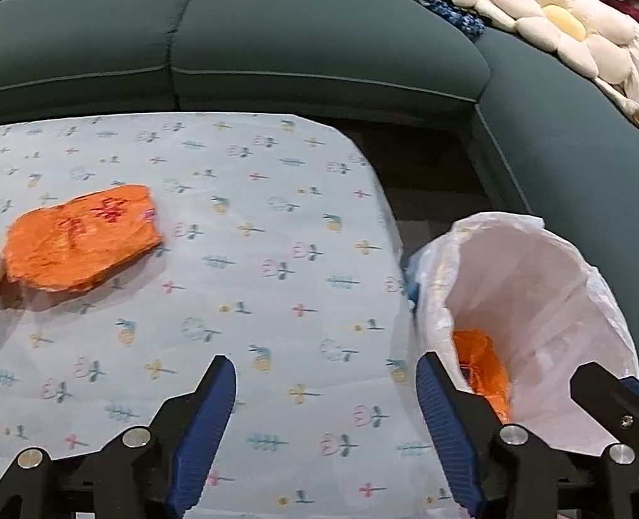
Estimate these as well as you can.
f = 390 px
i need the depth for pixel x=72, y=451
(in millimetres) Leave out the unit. 193
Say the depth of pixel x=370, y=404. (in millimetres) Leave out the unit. 256
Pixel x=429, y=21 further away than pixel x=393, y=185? nope
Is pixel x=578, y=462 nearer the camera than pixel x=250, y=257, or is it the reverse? pixel x=578, y=462
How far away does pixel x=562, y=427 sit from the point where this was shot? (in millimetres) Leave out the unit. 337
